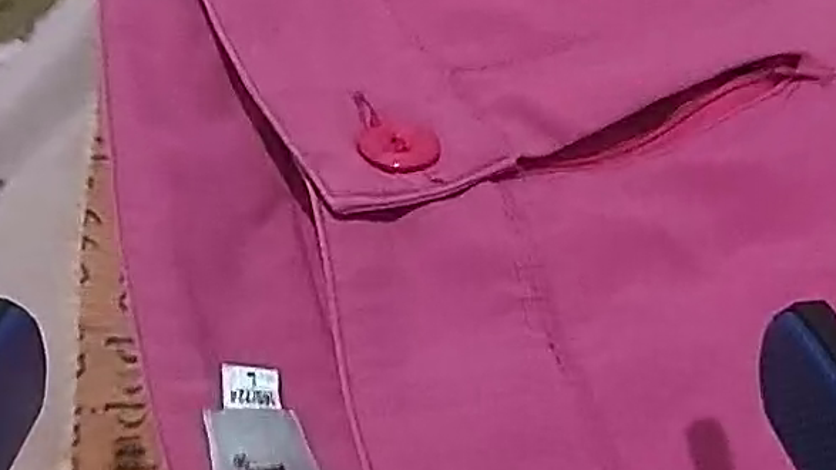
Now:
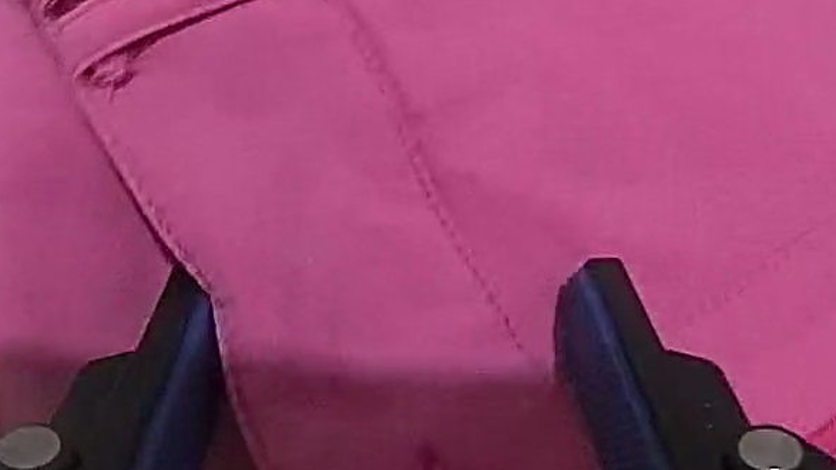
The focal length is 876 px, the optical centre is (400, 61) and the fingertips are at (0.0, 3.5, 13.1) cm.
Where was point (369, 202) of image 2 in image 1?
out of view
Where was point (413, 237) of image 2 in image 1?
out of view
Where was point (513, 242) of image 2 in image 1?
[426, 4]
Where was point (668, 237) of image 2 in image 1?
[523, 16]
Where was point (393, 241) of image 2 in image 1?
out of view
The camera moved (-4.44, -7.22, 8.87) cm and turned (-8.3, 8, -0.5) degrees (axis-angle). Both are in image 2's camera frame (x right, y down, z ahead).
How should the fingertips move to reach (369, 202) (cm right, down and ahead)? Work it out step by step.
Same point in image 1: out of view, so can't triangulate
Depth ≈ 12.0 cm
Right of the camera = (x - centre x) × depth / focal length = (369 - 400) × 12.0 / 876 = -0.4 cm
Down from the camera = (y - centre y) × depth / focal length = (202 - 61) × 12.0 / 876 = 1.9 cm
From the fingertips = (right, down, depth) - fingertips = (-0.4, 1.9, 12.0) - (0.0, 3.5, 13.1) = (-0.4, -1.6, -1.1) cm
Between the fingers? maybe
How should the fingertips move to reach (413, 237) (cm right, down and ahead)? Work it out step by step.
Same point in image 1: out of view, so can't triangulate
Depth ≈ 11.9 cm
Right of the camera = (x - centre x) × depth / focal length = (413 - 400) × 11.9 / 876 = 0.2 cm
Down from the camera = (y - centre y) × depth / focal length = (237 - 61) × 11.9 / 876 = 2.4 cm
From the fingertips = (right, down, depth) - fingertips = (0.2, 2.4, 11.9) - (0.0, 3.5, 13.1) = (0.2, -1.1, -1.2) cm
Between the fingers? maybe
